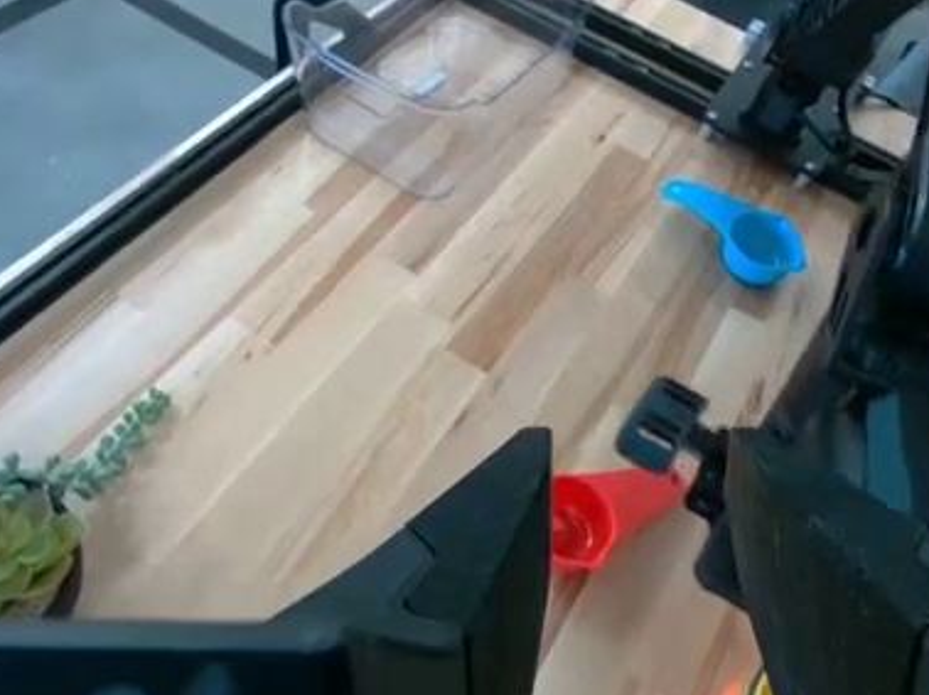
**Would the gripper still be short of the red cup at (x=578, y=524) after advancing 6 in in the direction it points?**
yes

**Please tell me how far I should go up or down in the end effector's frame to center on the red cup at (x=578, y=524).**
9.6 in down

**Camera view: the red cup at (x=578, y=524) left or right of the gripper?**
left

